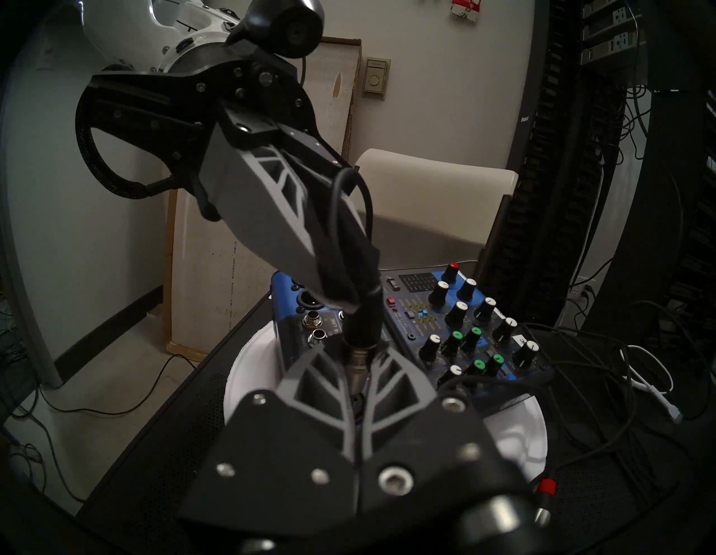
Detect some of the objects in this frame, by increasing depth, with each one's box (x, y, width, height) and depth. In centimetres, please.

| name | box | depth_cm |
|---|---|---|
| red and silver audio plug | [535, 478, 21, 49] | 13.3 |
| blue audio mixer | [271, 263, 283, 152] | 21.9 |
| white chair | [355, 149, 163, 120] | 77.7 |
| beige wall switch | [363, 58, 27, 41] | 89.2 |

